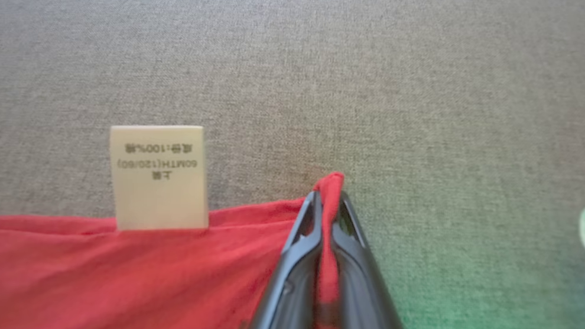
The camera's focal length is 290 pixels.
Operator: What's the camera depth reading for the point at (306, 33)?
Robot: 140 mm
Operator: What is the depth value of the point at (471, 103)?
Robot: 109 mm
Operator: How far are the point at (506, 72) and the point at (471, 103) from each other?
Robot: 26 mm
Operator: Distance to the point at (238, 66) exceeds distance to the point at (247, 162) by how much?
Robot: 25 mm
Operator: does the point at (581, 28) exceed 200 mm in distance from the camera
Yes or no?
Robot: No
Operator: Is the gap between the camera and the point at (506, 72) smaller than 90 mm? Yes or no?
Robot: No
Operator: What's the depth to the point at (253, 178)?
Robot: 106 mm
